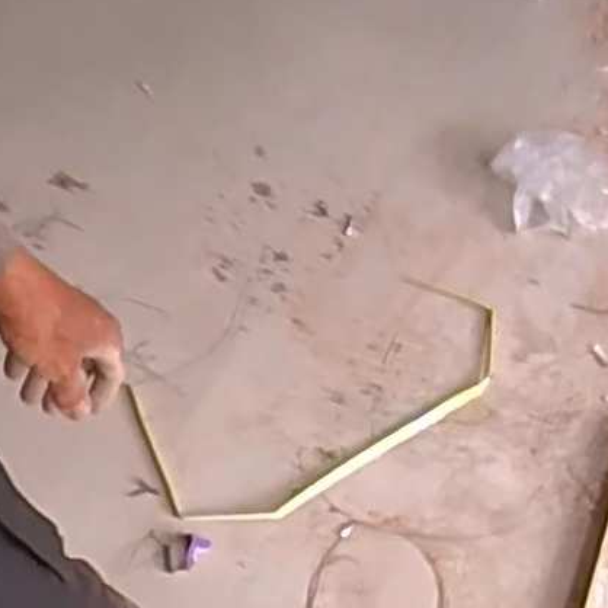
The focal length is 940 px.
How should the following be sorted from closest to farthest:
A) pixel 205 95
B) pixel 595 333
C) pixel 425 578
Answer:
pixel 425 578 < pixel 595 333 < pixel 205 95

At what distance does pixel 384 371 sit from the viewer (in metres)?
1.303

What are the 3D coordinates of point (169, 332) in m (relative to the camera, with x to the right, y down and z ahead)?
(-0.189, 0.040, 1.337)

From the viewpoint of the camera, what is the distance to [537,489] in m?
1.218

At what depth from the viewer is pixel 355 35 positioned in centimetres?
165.9

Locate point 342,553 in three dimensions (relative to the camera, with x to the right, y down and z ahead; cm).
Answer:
(4.9, 31.2, 119.0)

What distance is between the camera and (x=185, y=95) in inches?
60.35

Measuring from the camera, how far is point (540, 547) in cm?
118.0

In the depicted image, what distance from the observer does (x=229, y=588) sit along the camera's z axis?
1.168m

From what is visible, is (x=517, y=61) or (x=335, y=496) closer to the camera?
(x=335, y=496)

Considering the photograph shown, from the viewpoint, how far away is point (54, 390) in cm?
62.5

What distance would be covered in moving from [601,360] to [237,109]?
697mm

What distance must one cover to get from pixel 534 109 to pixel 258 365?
62.5cm

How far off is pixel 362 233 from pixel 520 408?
0.352 metres

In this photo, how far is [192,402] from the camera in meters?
1.278

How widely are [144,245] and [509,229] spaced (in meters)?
0.549

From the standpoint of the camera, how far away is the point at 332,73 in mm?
1618

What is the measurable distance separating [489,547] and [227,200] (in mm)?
637

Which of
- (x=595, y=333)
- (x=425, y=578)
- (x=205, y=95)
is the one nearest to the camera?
(x=425, y=578)

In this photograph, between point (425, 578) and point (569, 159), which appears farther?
point (569, 159)

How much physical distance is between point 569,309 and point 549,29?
0.561 metres

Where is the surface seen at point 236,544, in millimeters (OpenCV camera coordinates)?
(-84, 300, 1194)
